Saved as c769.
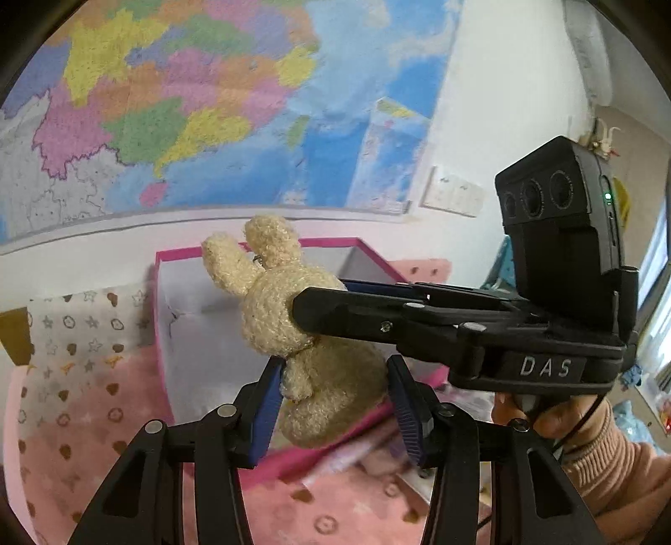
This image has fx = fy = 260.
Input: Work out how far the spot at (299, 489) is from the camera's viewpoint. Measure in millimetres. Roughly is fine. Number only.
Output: 190
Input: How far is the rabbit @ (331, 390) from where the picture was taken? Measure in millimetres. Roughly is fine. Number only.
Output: 111
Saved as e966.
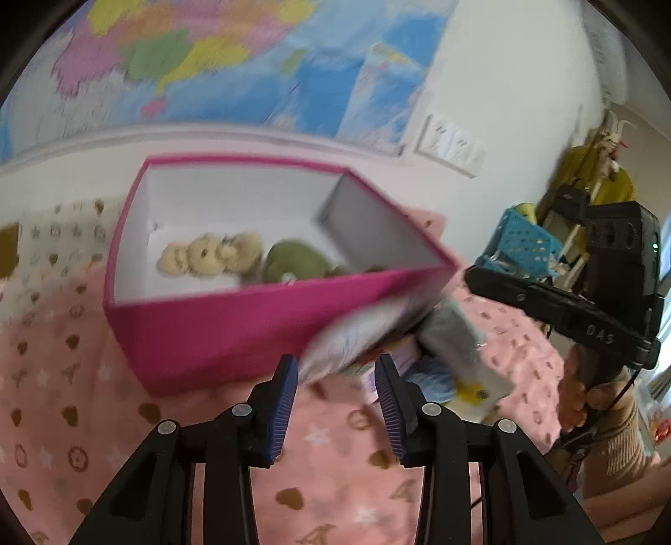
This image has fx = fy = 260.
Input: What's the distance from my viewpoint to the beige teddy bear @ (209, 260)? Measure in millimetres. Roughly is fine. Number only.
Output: 238
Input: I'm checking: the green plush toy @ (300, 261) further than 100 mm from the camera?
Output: yes
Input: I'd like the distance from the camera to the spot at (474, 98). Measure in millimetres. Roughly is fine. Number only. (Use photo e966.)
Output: 380
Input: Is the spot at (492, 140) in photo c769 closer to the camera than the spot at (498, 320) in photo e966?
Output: no
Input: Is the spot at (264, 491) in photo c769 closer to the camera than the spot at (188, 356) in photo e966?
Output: no
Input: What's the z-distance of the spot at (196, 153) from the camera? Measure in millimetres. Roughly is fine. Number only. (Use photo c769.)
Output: 227
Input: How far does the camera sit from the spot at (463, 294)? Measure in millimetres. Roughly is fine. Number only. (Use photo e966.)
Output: 419
